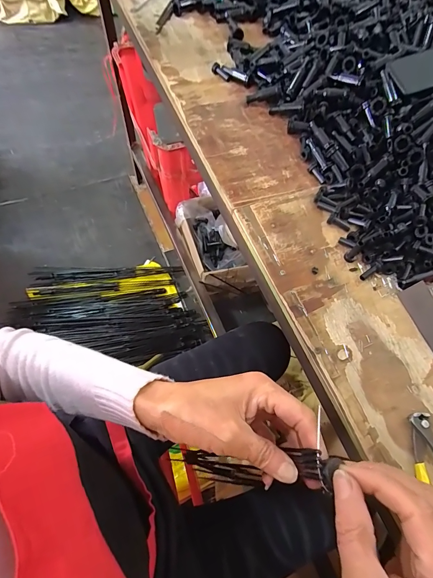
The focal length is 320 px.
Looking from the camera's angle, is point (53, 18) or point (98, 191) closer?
point (98, 191)

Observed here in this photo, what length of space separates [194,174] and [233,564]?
0.948 metres

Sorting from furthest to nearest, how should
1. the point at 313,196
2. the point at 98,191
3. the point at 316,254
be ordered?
the point at 98,191 → the point at 313,196 → the point at 316,254

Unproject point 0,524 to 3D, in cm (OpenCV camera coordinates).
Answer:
(-12.8, 14.0, 18.1)

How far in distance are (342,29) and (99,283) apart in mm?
1000

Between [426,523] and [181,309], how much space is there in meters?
1.058

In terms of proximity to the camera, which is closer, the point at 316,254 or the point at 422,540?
the point at 422,540

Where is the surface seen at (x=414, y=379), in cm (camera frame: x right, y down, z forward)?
(27.0, 12.4, 39.9)

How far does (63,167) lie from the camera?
1.512m

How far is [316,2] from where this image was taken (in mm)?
743

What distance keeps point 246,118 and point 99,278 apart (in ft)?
2.719

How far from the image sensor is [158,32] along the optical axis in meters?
0.719

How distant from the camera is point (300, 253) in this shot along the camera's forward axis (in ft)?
1.595

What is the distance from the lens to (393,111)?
1.762ft

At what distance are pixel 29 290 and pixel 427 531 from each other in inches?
51.34

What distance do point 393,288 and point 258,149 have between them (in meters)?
0.329

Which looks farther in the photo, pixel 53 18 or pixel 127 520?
pixel 53 18

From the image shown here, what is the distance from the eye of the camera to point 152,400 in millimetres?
237

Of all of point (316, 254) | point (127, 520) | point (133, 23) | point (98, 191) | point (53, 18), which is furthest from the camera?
point (53, 18)

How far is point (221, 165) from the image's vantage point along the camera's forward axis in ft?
1.833

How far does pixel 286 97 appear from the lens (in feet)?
2.054

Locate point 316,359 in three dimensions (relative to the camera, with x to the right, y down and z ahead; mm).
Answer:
(135, 97, 409)

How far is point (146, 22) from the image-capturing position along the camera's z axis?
2.419 feet
